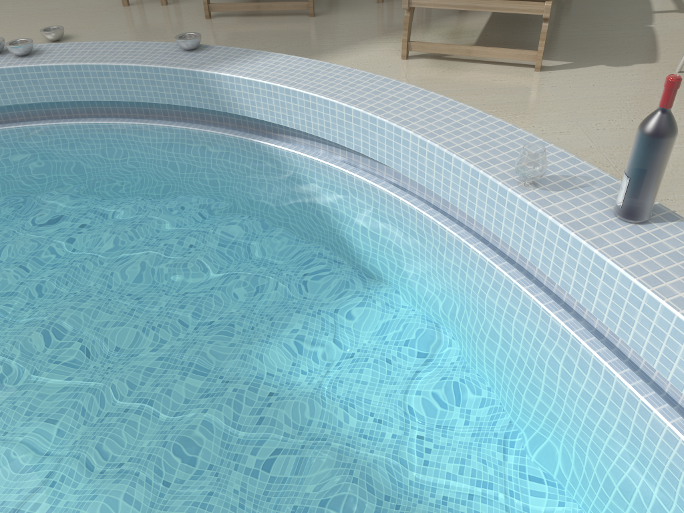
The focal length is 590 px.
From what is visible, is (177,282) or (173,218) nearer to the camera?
(177,282)

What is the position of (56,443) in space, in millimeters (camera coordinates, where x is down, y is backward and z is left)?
(518, -1645, 793)

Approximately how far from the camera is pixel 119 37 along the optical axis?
367 cm

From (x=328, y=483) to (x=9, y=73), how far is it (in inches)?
110

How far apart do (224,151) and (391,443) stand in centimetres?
187

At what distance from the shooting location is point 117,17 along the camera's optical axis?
4.01m

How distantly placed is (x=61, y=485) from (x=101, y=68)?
7.45 feet

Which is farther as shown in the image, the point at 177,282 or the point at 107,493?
the point at 177,282

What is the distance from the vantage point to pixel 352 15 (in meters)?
3.84

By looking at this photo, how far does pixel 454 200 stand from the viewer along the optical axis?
225 centimetres

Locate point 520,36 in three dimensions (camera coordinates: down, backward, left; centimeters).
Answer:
(-126, -339, -102)

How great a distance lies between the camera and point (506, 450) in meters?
1.57

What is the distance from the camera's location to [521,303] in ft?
6.61

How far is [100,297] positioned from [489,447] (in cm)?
142

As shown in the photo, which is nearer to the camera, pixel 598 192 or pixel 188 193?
pixel 598 192

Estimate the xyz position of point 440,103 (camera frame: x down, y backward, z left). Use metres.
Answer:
(-0.65, -2.52, -0.42)

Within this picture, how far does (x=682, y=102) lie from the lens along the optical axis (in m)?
2.62

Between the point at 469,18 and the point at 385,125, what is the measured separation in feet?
5.58

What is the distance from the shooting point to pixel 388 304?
2038 mm

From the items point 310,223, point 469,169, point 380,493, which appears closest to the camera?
point 380,493

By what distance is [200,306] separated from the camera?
2.07m

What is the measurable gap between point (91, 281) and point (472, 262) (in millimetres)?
1419

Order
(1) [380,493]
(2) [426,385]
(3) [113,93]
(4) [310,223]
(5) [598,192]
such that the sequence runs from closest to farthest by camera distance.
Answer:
(1) [380,493] → (2) [426,385] → (5) [598,192] → (4) [310,223] → (3) [113,93]
